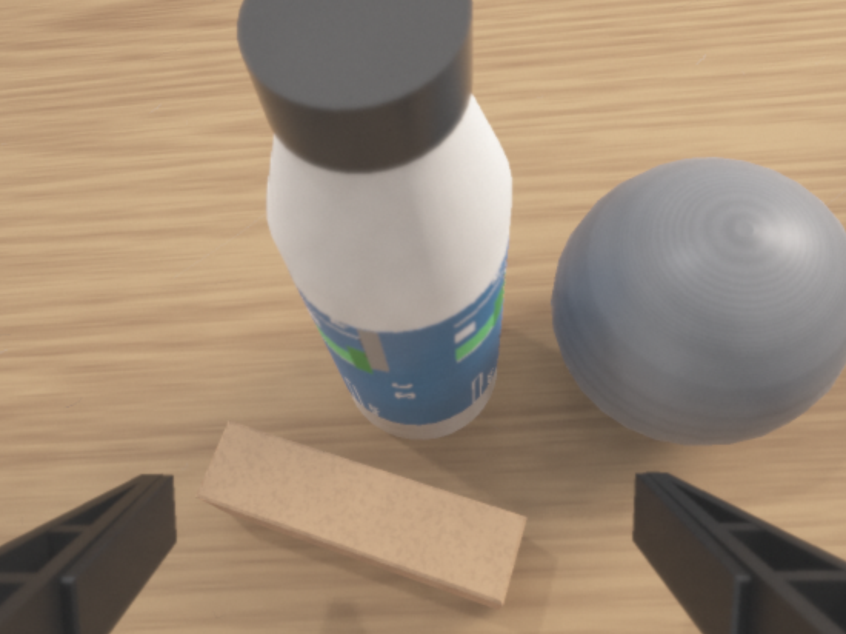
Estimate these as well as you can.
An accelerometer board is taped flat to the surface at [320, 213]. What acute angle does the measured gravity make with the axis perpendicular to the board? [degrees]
71 deg
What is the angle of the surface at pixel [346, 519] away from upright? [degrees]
90 deg
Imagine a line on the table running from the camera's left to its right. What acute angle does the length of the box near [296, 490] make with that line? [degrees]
18 deg
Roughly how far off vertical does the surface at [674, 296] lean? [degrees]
55 deg
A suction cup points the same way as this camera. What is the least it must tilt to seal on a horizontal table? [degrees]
25 deg
